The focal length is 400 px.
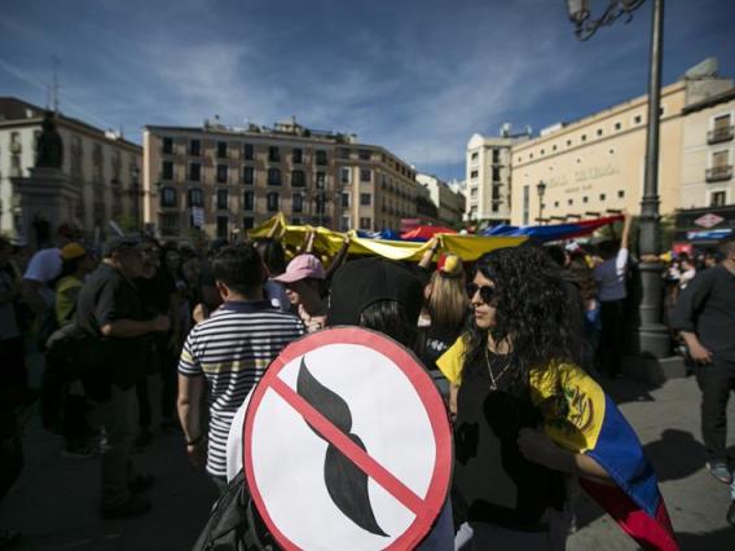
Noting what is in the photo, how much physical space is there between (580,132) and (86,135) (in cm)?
7042

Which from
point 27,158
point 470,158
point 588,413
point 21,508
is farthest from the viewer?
point 470,158

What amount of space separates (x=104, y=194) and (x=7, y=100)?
18008mm

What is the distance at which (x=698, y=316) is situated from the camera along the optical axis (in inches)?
144

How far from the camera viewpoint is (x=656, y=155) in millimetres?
5889

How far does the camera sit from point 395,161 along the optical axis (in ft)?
224

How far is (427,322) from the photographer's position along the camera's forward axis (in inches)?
147

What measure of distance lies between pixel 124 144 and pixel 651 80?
79455mm

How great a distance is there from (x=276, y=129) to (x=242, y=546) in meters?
61.9

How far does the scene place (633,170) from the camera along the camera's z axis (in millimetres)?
45472

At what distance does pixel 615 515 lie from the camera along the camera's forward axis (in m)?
1.44

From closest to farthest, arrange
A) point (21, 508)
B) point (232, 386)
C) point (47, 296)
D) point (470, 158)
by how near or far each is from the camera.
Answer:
point (232, 386) < point (21, 508) < point (47, 296) < point (470, 158)

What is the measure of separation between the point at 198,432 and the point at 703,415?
3.99 metres

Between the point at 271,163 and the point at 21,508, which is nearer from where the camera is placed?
the point at 21,508

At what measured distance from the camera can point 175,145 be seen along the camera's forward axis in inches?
2010

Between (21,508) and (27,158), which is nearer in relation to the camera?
(21,508)

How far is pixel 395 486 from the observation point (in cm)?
79

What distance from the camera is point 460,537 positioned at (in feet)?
4.66

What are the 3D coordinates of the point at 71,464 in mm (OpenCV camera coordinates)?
(-2623, 1679, 3412)

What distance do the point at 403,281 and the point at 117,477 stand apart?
2.78 m

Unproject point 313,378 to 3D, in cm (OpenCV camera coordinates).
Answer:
(-12, 23, 89)

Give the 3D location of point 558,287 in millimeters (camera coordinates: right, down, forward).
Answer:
(752, 48, 1592)
